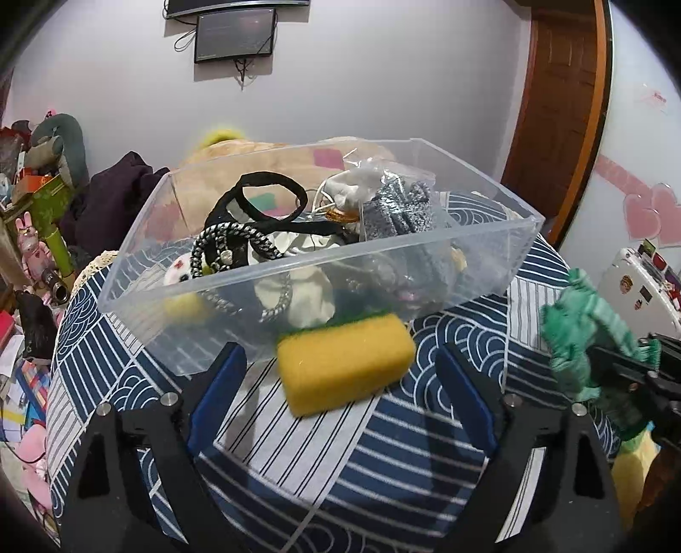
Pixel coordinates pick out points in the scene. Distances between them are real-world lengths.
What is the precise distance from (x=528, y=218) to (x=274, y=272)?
0.154 m

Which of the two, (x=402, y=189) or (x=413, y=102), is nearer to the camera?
(x=402, y=189)

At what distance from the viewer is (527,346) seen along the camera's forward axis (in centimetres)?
15.1

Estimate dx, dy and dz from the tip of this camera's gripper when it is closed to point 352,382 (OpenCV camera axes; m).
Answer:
(0.005, 0.014, -0.017)

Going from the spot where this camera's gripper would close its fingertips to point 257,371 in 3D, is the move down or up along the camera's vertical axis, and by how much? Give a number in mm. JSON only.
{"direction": "down", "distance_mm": 21}

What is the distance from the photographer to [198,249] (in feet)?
0.440

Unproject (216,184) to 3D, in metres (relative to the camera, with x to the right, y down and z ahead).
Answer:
(-0.111, -0.081, 0.204)

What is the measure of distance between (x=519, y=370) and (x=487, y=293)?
6.6 centimetres

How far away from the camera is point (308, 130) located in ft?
4.312

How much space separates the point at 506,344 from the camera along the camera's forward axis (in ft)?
0.500

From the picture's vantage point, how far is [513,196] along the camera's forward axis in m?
0.154

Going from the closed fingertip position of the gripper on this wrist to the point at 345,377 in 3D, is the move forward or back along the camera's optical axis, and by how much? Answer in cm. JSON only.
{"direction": "back", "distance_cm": 2.0}

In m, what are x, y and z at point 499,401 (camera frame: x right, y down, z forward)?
(0.051, 0.041, 0.066)

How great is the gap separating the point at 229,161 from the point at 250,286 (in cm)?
15.4

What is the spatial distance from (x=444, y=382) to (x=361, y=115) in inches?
62.54

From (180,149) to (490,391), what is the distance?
1578 mm

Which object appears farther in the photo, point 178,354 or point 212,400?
point 178,354

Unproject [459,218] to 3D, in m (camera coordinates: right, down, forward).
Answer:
(0.105, -0.051, 0.215)

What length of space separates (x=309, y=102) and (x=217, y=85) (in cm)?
52.0

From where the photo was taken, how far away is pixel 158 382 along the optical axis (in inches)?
4.91

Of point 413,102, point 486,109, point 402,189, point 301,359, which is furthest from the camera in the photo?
point 486,109

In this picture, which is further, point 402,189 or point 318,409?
point 402,189

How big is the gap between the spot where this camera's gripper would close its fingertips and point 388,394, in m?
0.040

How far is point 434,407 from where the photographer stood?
125mm

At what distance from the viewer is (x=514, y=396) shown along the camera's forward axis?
0.066m

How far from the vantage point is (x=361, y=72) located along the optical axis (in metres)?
1.148

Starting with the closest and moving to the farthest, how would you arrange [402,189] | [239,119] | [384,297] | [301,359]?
[301,359], [384,297], [402,189], [239,119]
